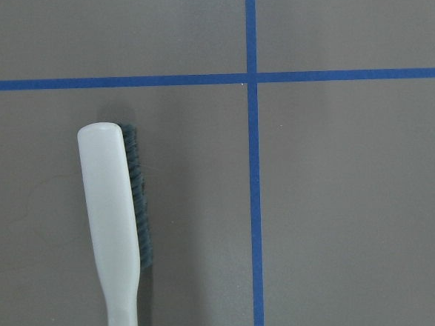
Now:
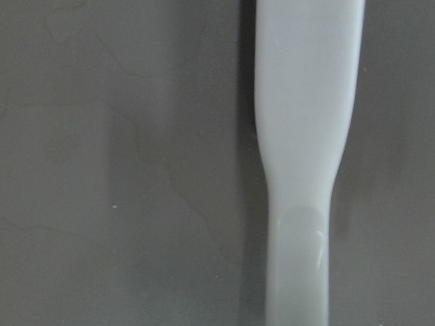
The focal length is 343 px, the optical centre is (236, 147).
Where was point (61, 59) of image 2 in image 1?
[18, 245]
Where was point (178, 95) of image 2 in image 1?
[79, 253]
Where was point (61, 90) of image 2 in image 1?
[19, 260]
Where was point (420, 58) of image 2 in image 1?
[199, 212]
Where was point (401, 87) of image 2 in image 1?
[193, 228]
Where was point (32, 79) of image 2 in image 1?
[4, 258]
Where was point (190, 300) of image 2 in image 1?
out of view
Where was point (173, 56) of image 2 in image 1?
[74, 234]
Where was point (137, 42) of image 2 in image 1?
[55, 230]
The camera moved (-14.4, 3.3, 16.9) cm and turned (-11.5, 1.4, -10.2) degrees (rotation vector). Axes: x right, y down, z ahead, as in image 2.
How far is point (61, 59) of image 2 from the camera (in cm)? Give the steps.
Match in image 1: (18, 245)
Lens distortion: small
Without the rotation = (18, 245) rotated by (11.5, -1.4, 10.2) degrees = (4, 135)
Parallax in y = 135 - 59 = 76 px
Pixels from centre = 135 - 147 = -12 px
Depth = (focal length * move down - pixels from centre * move ahead) / parallax = (343 * 3.3 - (-12) * 16.9) / 76 = (1131.9 - (-202.8)) / 76 = 1334.7 / 76 = 17.6 cm
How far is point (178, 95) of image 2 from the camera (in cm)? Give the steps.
Match in image 1: (79, 253)
Lens distortion: small
Without the rotation = (79, 253) rotated by (11.5, -1.4, 10.2) degrees = (64, 153)
Parallax in x = 64 - 178 = -114 px
Pixels from centre = 64 - 236 = -172 px
Depth = (focal length * move right - pixels from centre * move ahead) / parallax = (343 * (-14.4) - (-172) * 16.9) / (-114) = (-4939.2 - (-2906.8)) / (-114) = -2032.4 / (-114) = 17.8 cm
